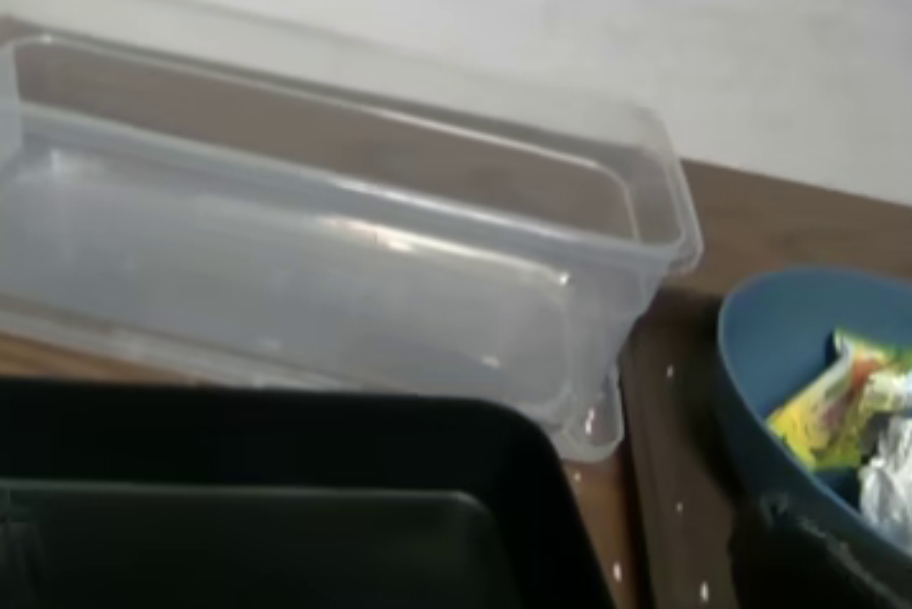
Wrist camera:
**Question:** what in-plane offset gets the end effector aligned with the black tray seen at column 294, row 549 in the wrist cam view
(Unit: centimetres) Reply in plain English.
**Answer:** 2.9 centimeters to the left and 14.2 centimeters down to line up with the black tray.

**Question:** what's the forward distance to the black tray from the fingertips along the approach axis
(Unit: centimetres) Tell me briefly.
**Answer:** Roughly 13.5 centimeters.

